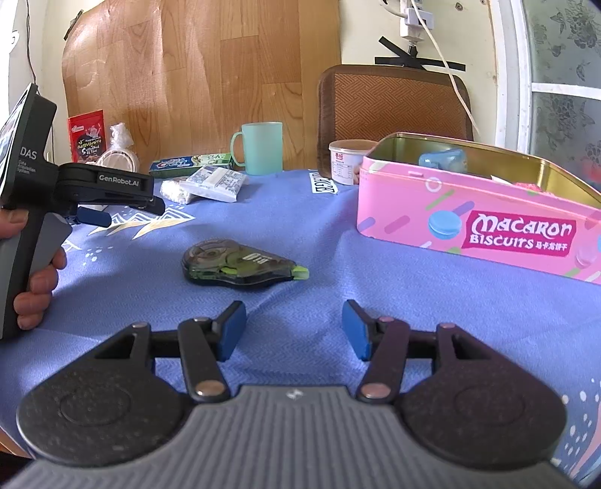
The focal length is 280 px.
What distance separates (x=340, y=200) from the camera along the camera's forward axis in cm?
31.7

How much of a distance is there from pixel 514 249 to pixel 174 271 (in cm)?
28.3

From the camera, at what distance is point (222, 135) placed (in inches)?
23.86

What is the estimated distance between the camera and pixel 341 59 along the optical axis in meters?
0.515

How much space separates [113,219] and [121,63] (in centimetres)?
50.9

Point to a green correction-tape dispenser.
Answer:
(236,265)

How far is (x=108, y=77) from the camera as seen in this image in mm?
526

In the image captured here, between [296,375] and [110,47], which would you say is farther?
[110,47]

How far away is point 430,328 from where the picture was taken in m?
0.143

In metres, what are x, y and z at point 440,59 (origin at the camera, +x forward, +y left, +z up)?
(0.486, -0.347, 0.423)

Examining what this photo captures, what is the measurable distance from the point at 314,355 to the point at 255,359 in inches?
1.22

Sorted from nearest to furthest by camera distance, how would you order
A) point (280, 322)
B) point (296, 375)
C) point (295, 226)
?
point (296, 375) < point (280, 322) < point (295, 226)

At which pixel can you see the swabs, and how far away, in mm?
(174, 192), 361 mm

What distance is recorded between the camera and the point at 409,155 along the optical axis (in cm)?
46.7

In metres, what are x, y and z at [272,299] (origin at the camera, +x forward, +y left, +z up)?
(0.175, 0.013, -0.037)

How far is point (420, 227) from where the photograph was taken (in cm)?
21.9

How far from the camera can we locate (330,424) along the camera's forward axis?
0.152ft

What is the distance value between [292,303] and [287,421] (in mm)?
124

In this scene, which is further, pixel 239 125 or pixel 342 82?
pixel 239 125
